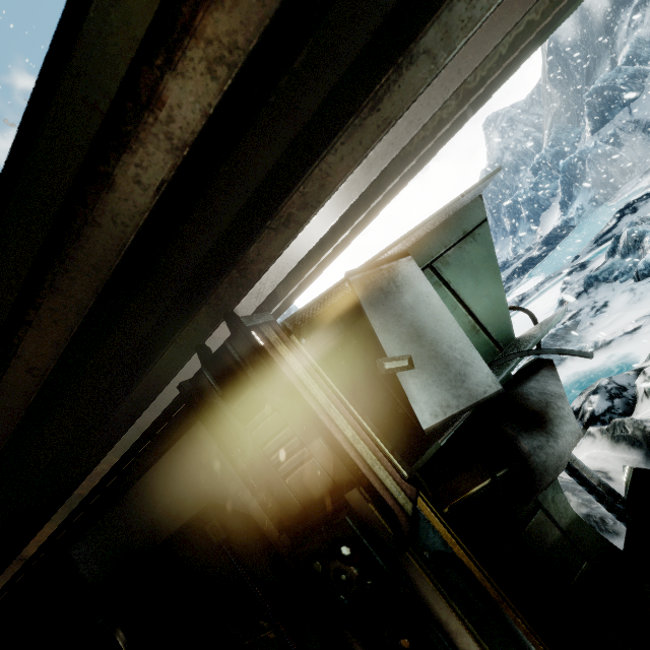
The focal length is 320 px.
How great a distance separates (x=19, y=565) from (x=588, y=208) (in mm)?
43874

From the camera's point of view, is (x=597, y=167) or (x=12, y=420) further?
(x=597, y=167)

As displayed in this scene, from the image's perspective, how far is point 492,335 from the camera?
1429 millimetres

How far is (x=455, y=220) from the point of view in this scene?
158 cm

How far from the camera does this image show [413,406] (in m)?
1.09

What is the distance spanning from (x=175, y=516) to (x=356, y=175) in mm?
1338

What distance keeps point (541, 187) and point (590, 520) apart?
58.2 meters

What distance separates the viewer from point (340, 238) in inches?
33.4

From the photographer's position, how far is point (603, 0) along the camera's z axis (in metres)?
42.2

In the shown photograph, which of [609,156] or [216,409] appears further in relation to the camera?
[609,156]

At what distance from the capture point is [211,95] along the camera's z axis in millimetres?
615

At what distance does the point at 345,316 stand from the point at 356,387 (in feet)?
0.97

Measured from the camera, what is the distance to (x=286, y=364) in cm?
82

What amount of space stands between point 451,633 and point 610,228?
23.3 meters

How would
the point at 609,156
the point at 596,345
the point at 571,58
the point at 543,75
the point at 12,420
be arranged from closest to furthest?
the point at 12,420, the point at 596,345, the point at 609,156, the point at 571,58, the point at 543,75

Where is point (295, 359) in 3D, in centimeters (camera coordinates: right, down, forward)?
(-8, 9, 86)

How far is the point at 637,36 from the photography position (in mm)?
34719

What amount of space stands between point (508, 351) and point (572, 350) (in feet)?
0.71

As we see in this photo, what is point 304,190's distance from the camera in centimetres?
75

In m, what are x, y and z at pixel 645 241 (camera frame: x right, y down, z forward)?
(10.06, -2.63, 10.20)

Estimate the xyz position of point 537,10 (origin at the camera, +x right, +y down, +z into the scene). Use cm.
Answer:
(41, -60, 62)

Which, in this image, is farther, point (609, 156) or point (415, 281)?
point (609, 156)

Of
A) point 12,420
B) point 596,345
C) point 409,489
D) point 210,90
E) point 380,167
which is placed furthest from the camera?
point 596,345
